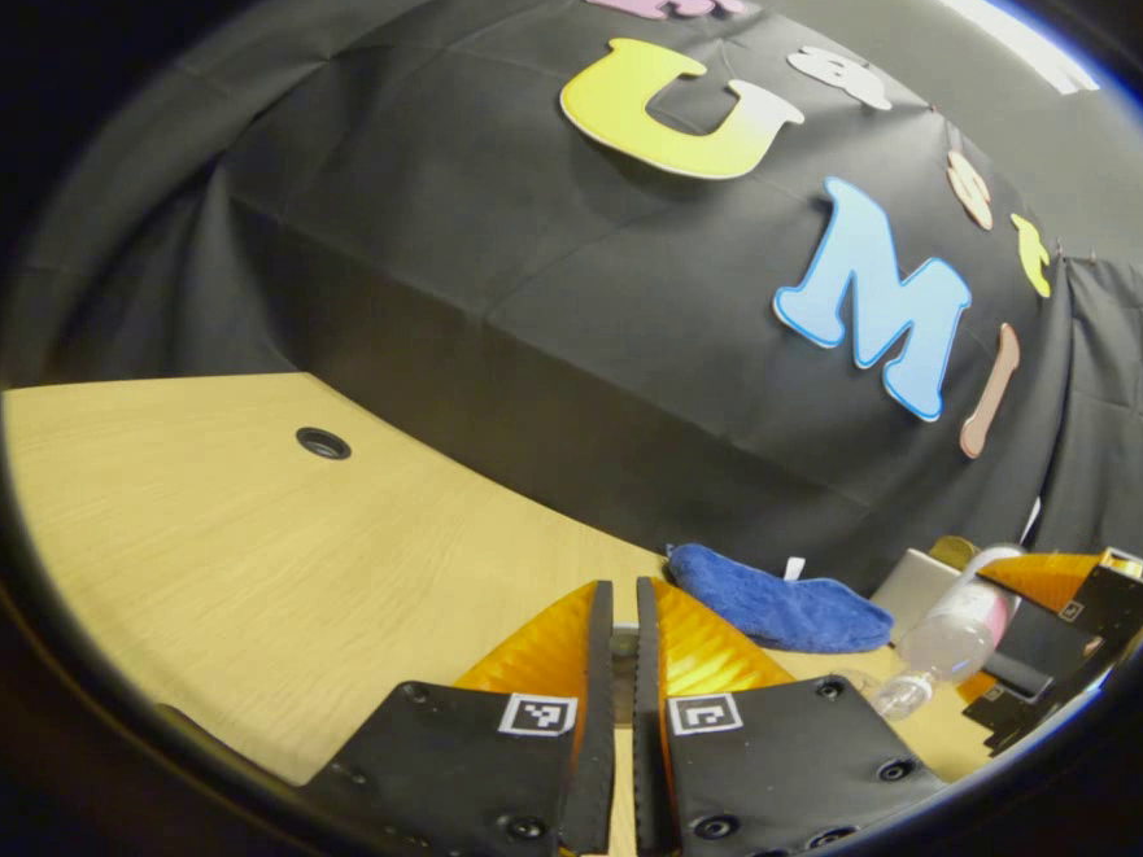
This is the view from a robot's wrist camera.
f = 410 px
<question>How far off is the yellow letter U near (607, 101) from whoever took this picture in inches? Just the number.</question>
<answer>17.2</answer>
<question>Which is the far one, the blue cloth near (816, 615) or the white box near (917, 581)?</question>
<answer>white box</answer>
